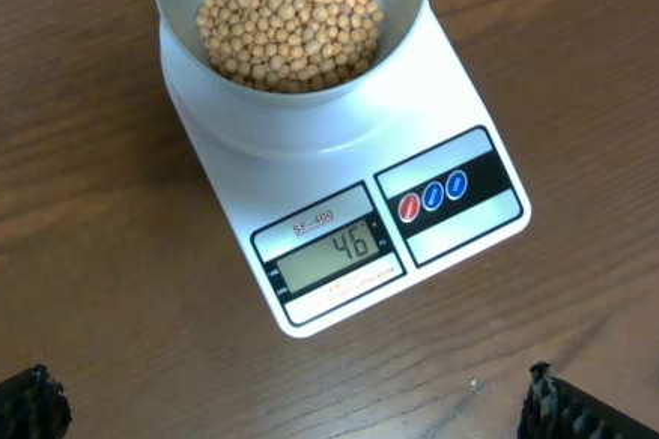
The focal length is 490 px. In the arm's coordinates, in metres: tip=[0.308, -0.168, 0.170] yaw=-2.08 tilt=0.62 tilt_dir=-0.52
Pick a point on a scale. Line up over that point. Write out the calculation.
Scale: at (249, 187)
Where the gripper would land: (291, 344)
Error right in the picture ≈ -0.024 m
Error up in the picture ≈ 0.082 m
Picture right, in the arm's axes = (cos(yaw), sin(yaw)) = (cos(-2.08), sin(-2.08)) = (-0.487, -0.873)
Picture up, in the arm's axes = (-sin(yaw), cos(yaw)) = (0.873, -0.487)
Move = error right * picture right + error up * picture up = -0.024 * (-0.487, -0.873) + 0.082 * (0.873, -0.487) = (0.083, -0.019) m
Goal = tip + move = (0.308, -0.168) + (0.083, -0.019) = (0.391, -0.187) m
Length of the move = sqrt(0.083^2 + (-0.019)^2) = 0.085 m
Lined up already (within 0.02 m)? 0.085 >= 0.02, so no
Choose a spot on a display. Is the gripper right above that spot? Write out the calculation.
Display: at (331, 245)
Where the gripper would land: (291, 344)
Error right in the picture ≈ 0.020 m
Error up in the picture ≈ 0.052 m
Picture right, in the arm's axes = (cos(yaw), sin(yaw)) = (cos(-2.08), sin(-2.08)) = (-0.487, -0.873)
Picture up, in the arm's axes = (-sin(yaw), cos(yaw)) = (0.873, -0.487)
Move = error right * picture right + error up * picture up = 0.020 * (-0.487, -0.873) + 0.052 * (0.873, -0.487) = (0.036, -0.043) m
Goal = tip + move = (0.308, -0.168) + (0.036, -0.043) = (0.344, -0.211) m
Length of the move = sqrt(0.036^2 + (-0.043)^2) = 0.056 m
Lined up (within 0.02 m)? 0.056 >= 0.02, so no
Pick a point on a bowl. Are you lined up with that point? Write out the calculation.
Bowl: at (291, 29)
Where the gripper would land: (291, 344)
Error right in the picture ≈ -0.003 m
Error up in the picture ≈ 0.154 m
Picture right, in the arm's axes = (cos(yaw), sin(yaw)) = (cos(-2.08), sin(-2.08)) = (-0.487, -0.873)
Picture up, in the arm's axes = (-sin(yaw), cos(yaw)) = (0.873, -0.487)
Move = error right * picture right + error up * picture up = -0.003 * (-0.487, -0.873) + 0.154 * (0.873, -0.487) = (0.136, -0.072) m
Goal = tip + move = (0.308, -0.168) + (0.136, -0.072) = (0.444, -0.240) m
Length of the move = sqrt(0.136^2 + (-0.072)^2) = 0.154 m
Lined up (within 0.02 m)? 0.154 >= 0.02, so no
